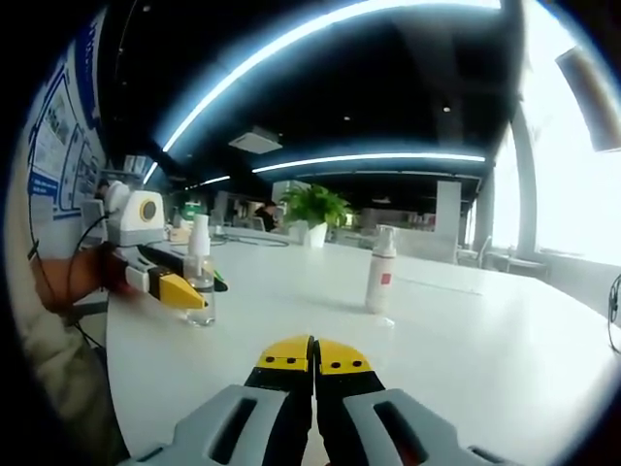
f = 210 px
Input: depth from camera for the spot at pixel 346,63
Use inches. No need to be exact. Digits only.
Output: 66
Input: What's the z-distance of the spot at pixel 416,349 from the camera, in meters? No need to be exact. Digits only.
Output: 0.18
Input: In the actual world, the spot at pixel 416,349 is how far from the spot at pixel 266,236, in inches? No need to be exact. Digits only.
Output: 49
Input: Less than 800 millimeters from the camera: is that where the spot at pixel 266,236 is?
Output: nope
